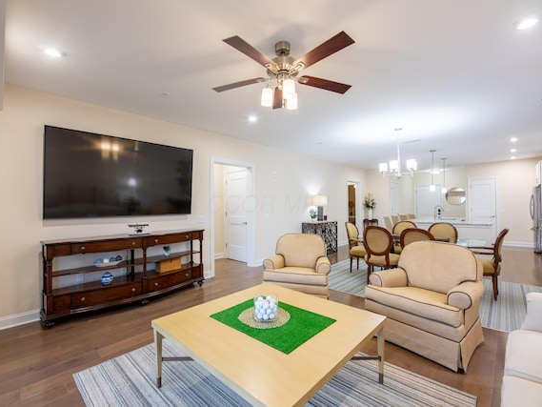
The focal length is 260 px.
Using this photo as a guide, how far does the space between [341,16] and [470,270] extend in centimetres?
251

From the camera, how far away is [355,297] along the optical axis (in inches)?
148

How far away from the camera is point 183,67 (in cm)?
259

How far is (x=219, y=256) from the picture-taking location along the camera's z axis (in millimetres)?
6608

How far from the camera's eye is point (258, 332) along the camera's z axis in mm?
1862

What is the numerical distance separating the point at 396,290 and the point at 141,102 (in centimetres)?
384

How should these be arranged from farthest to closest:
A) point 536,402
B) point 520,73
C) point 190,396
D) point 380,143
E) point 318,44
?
point 380,143 → point 520,73 → point 318,44 → point 190,396 → point 536,402

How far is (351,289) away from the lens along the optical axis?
4134 millimetres

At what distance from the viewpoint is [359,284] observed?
4374 mm

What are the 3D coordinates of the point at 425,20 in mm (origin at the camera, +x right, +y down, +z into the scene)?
(1157, -1373, 1959)

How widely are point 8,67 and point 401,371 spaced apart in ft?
15.1

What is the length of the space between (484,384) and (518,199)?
28.0ft

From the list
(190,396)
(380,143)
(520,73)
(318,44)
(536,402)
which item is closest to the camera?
(536,402)

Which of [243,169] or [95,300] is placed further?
[243,169]

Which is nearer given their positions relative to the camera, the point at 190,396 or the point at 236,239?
the point at 190,396

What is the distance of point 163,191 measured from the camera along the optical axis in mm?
4108

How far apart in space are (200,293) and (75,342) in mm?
1695

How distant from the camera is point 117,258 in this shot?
349 centimetres

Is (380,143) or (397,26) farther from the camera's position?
(380,143)

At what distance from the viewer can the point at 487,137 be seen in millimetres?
5329

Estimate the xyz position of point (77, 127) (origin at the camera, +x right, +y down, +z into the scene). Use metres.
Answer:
(-2.54, -1.00, 3.38)

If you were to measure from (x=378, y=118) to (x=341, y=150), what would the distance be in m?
2.34

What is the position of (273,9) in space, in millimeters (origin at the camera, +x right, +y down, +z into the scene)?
(19, -1369, 1827)
